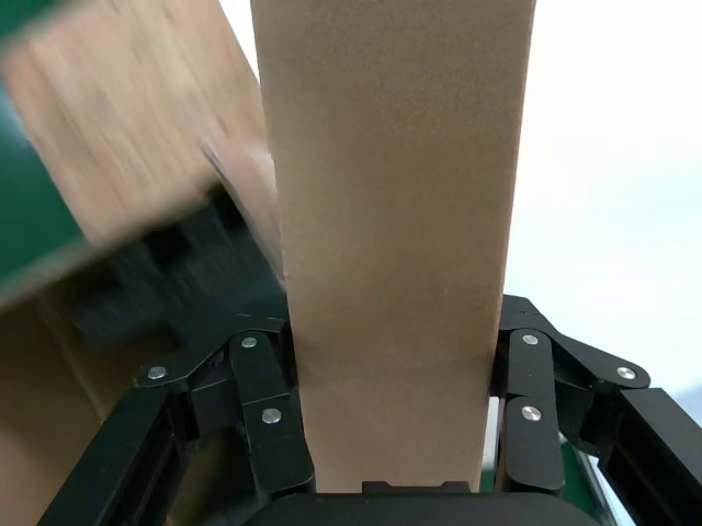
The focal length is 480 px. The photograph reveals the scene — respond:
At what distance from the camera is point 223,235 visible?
0.518 m

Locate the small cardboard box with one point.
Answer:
[396,218]

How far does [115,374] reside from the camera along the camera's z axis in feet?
1.766

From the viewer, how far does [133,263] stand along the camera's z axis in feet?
1.662

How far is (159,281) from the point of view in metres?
0.506

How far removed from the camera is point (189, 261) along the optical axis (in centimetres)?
51.2

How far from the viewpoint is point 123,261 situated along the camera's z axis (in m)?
0.509
